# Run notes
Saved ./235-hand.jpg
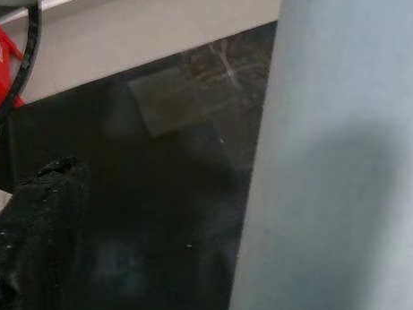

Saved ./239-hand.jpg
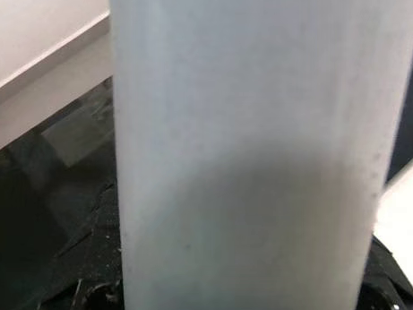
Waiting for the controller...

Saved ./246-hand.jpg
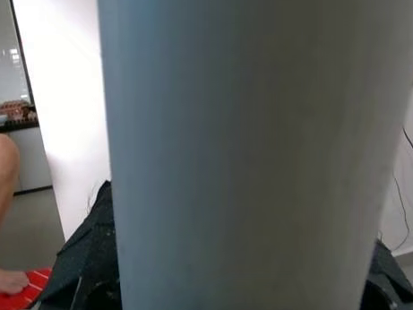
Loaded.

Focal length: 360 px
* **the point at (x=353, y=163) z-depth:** 5.1 centimetres.
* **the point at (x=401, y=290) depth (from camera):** 7.1 centimetres.
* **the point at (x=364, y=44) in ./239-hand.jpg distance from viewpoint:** 4.2 centimetres.
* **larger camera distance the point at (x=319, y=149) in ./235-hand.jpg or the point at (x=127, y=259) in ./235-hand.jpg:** The point at (x=127, y=259) in ./235-hand.jpg.
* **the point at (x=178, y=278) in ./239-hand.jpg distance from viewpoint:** 5.3 centimetres.
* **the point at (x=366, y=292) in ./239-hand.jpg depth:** 6.6 centimetres.
